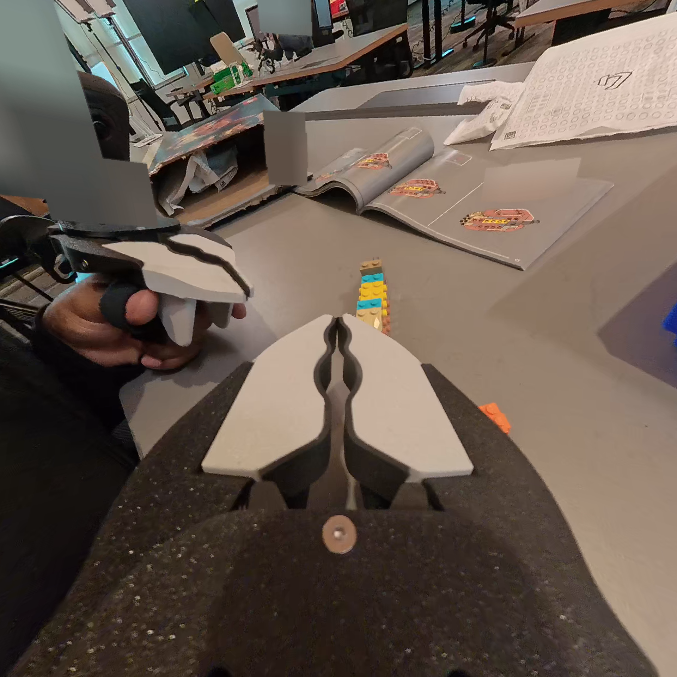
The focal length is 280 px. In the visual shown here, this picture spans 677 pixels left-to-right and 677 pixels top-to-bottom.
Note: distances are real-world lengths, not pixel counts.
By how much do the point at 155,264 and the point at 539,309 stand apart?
238 millimetres

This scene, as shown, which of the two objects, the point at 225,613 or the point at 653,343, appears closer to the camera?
the point at 225,613

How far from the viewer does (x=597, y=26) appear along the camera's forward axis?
44.15 inches

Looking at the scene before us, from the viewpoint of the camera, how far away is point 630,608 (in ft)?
0.341

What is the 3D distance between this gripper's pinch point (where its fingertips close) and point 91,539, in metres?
0.190

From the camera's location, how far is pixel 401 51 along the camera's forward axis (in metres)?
2.254

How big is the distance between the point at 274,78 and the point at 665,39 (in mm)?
2857

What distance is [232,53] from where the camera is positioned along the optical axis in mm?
2664

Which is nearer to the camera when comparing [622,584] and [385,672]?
[385,672]

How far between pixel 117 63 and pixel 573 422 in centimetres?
673.7

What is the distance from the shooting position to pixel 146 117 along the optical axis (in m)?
3.981

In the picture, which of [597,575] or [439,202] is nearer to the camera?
[597,575]

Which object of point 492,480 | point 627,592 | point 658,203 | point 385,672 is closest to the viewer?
point 385,672

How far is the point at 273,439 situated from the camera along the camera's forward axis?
70 mm

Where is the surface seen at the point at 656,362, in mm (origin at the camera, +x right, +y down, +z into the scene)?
(168, 13, 150)

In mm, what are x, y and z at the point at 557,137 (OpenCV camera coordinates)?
(229, -211, 297)

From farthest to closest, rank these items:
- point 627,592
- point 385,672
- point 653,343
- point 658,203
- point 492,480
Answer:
1. point 658,203
2. point 653,343
3. point 627,592
4. point 492,480
5. point 385,672

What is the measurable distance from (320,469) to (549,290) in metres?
0.204

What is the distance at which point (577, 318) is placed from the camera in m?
0.177

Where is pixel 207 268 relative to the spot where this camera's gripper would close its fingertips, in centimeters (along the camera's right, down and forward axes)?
(-7.5, -3.1, 1.9)

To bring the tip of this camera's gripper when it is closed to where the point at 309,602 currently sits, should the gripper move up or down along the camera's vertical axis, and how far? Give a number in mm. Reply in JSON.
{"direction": "down", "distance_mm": 49}

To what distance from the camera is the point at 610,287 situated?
0.184m

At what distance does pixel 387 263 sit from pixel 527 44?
4760 millimetres

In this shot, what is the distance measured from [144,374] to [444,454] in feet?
0.950

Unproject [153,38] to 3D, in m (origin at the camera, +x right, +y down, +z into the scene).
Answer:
(-2.667, -4.325, 4.096)

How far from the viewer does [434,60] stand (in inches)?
149.13

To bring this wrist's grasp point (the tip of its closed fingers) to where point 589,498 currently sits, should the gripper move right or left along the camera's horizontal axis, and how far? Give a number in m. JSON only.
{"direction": "right", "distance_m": 0.111}
